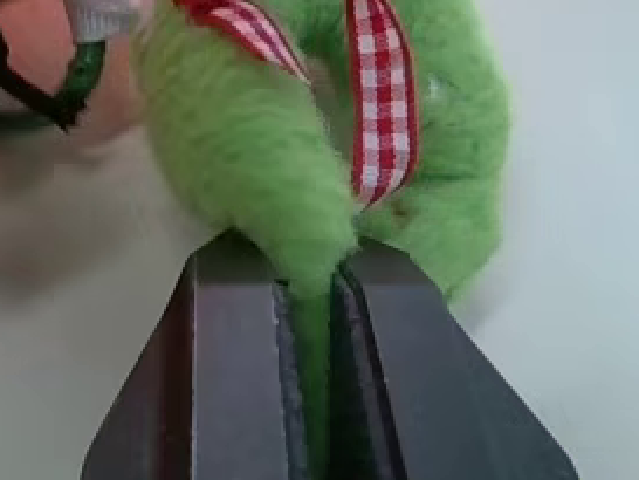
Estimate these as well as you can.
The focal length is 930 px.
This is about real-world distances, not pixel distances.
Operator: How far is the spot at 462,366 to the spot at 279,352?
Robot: 1.4 cm
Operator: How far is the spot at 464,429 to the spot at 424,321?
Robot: 1.2 cm
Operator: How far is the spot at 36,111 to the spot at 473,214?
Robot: 5.7 cm
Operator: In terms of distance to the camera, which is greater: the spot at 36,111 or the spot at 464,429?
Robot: The spot at 36,111
